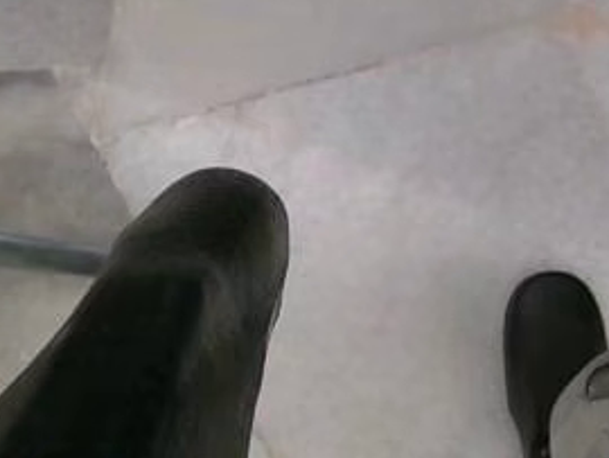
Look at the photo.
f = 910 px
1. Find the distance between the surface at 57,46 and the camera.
Maybe 26 inches.
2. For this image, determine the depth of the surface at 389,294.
Estimated at 24 inches.
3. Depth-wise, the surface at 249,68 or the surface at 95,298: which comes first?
The surface at 95,298 is closer to the camera.
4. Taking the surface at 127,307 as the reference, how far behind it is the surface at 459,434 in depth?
About 21 inches.
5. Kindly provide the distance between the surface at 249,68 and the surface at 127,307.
22 inches
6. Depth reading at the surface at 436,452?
That's 24 inches.
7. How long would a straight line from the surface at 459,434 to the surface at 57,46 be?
Somewhere around 15 inches.
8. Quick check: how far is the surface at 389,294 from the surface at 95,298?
It's about 21 inches.
